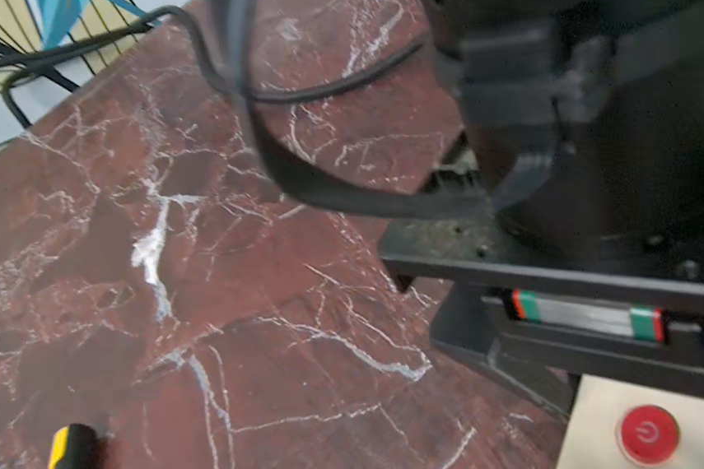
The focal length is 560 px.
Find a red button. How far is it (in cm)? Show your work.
Position in the image: (649, 434)
Edge pixels: (619, 434), (679, 434)
Size in the image = 679 - 619 = 60 px
True size ~ 1.6 cm
Distance from the camera = focal length * true size / size in the image = 560 * 1.6 / 60 = 14.9 cm
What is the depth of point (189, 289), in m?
0.29
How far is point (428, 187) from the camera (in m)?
0.15
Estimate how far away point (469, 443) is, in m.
0.20
